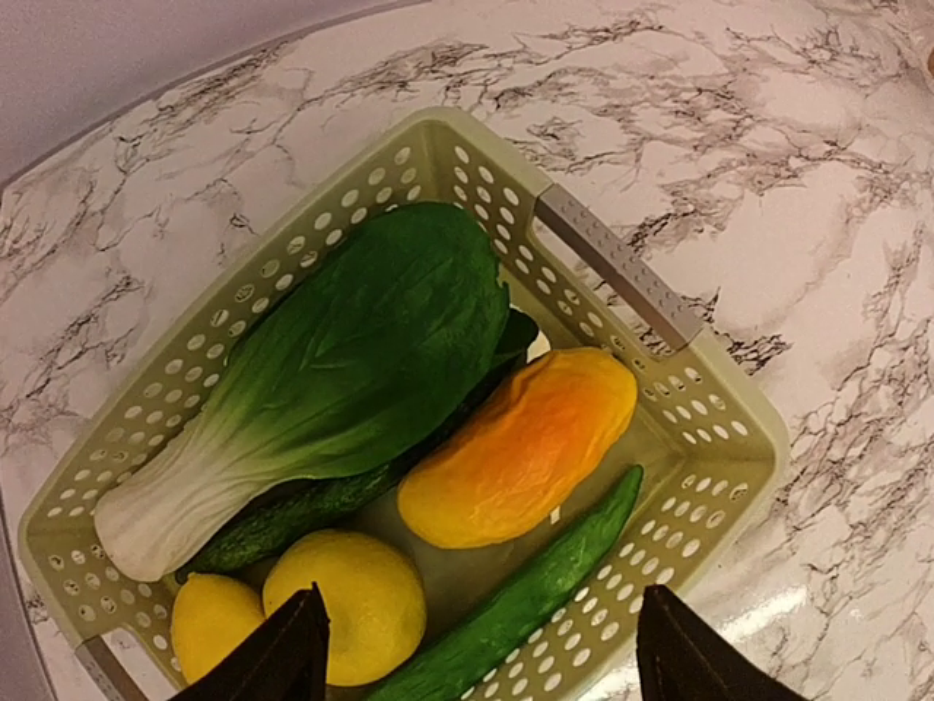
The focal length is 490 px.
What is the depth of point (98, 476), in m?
0.187
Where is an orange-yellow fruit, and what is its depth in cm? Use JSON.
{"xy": [549, 424], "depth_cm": 19.4}
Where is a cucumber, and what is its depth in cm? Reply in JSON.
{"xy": [442, 672], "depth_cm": 19.7}
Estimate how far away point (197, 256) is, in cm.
26.8
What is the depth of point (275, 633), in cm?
7.3
